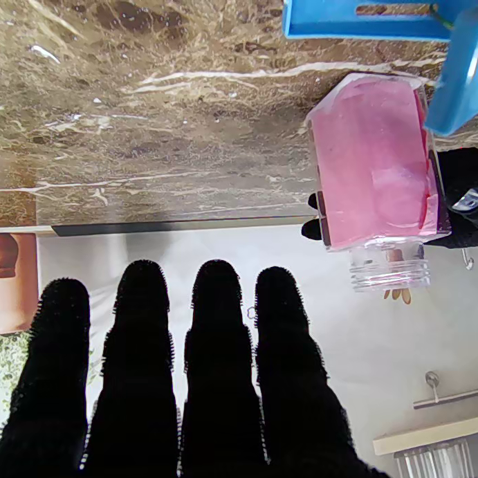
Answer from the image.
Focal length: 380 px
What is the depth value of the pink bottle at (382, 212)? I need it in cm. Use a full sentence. The pink bottle at (382, 212) has a depth from the camera of 22.5cm.
